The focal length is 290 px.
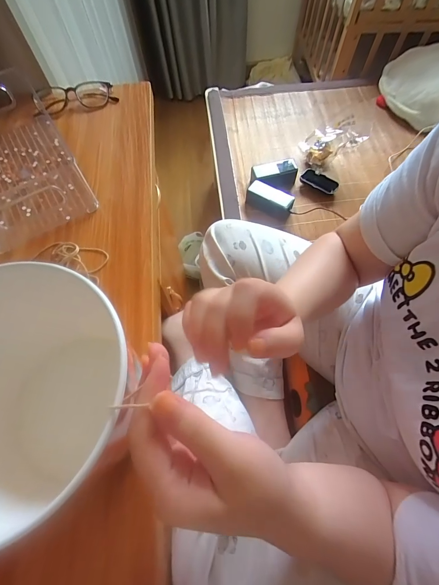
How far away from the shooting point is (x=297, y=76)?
5.255ft

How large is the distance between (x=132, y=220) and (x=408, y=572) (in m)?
0.464

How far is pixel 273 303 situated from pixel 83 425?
0.229 meters

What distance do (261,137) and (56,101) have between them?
623 mm

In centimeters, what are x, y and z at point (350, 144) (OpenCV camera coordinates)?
(34.9, -39.7, 77.1)

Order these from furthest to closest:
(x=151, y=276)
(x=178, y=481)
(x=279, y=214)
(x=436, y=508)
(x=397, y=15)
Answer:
(x=397, y=15)
(x=279, y=214)
(x=151, y=276)
(x=436, y=508)
(x=178, y=481)

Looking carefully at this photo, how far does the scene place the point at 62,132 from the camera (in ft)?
1.544

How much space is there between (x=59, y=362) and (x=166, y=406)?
19.1 centimetres

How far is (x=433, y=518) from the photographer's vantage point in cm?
24.8

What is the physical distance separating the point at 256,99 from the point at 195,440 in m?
1.147

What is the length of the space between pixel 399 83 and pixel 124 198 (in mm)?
972

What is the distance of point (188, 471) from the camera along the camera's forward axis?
16.0cm

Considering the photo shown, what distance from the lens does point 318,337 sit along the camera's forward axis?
1.692 ft

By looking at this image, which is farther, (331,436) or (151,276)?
(331,436)

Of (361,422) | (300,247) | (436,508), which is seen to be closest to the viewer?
(436,508)

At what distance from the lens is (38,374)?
28.0 centimetres

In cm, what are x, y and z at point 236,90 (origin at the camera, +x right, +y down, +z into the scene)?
(6.0, -72.1, 103.0)

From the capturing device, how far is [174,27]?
186.6cm

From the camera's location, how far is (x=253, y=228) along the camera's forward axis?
0.569m

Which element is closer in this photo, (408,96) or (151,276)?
(151,276)

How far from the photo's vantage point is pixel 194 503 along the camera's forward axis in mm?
152

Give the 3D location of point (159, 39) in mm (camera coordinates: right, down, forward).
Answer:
(-406, -1701, 1936)

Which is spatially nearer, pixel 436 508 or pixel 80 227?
pixel 436 508
